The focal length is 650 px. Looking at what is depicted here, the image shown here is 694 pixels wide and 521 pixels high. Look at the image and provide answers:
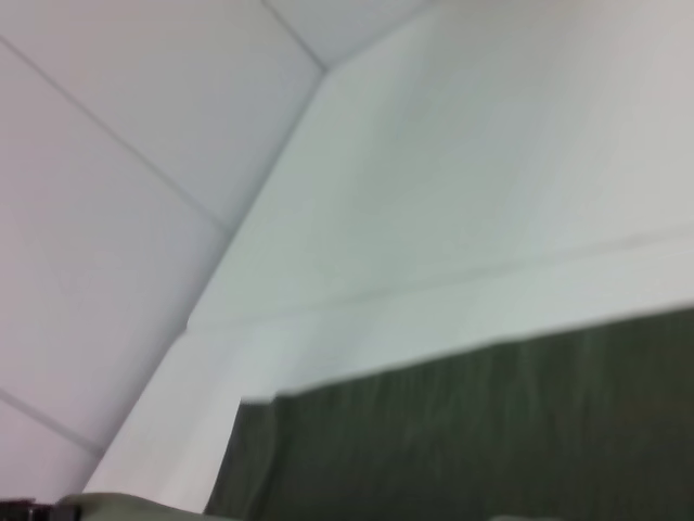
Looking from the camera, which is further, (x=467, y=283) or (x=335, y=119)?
(x=335, y=119)

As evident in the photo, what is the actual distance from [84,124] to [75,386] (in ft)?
1.213

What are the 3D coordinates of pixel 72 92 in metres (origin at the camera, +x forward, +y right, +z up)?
(0.943, -0.400, 0.242)

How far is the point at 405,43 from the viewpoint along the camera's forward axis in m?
1.045

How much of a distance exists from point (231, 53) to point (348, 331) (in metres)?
0.659

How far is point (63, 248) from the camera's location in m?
0.910

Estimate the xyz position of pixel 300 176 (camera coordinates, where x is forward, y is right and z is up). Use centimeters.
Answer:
(102.8, -8.2, 13.6)

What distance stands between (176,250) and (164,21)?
1.190 ft

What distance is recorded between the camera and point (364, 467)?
514 mm

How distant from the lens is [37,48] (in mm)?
917

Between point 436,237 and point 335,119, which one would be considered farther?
point 335,119

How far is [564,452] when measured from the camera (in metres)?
0.397

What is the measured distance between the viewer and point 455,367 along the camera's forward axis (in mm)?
512

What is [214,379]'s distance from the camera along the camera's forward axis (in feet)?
2.643

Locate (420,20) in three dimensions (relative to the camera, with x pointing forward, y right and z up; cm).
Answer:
(105.9, 10.7, 38.9)

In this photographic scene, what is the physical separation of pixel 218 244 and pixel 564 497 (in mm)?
785

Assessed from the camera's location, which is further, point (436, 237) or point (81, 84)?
point (81, 84)

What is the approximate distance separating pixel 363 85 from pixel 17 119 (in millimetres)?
508

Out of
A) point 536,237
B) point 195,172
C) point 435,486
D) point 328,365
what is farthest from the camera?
point 195,172

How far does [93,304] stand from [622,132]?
719 millimetres

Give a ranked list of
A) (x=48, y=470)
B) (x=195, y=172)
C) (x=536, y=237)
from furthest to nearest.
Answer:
(x=195, y=172)
(x=48, y=470)
(x=536, y=237)

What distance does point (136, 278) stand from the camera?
38.24 inches

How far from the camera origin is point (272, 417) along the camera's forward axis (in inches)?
25.26
